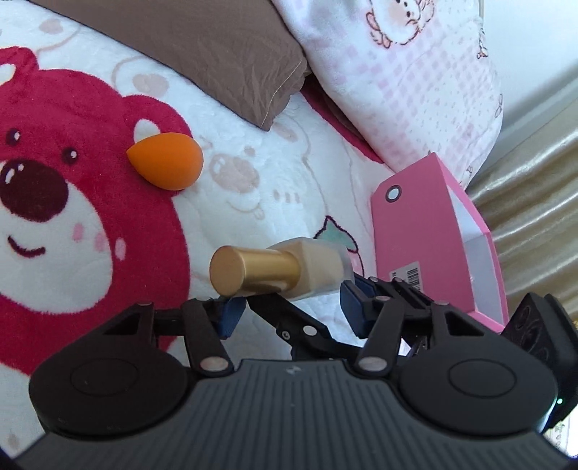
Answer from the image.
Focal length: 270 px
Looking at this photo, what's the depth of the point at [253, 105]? About 9.6 inches.
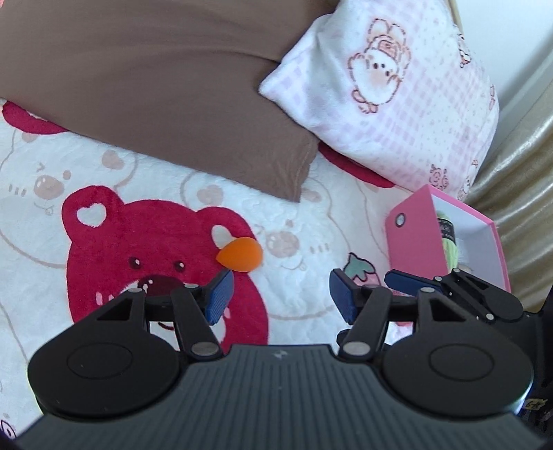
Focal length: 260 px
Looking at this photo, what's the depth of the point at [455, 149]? About 18.7 inches.
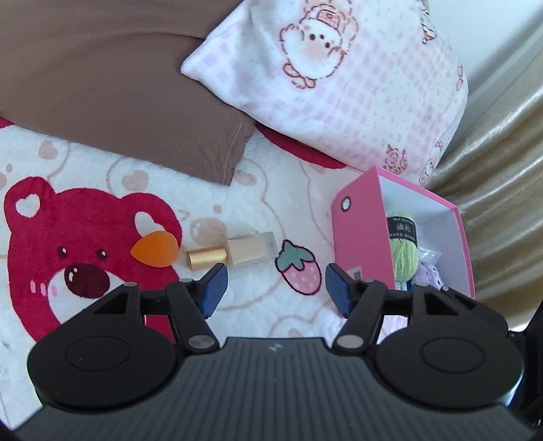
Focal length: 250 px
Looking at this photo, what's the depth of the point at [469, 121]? About 25.3 inches.
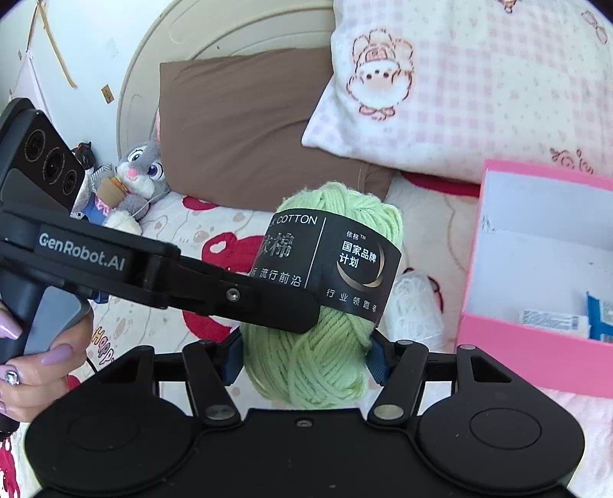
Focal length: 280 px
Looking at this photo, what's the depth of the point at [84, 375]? About 16.1 inches.
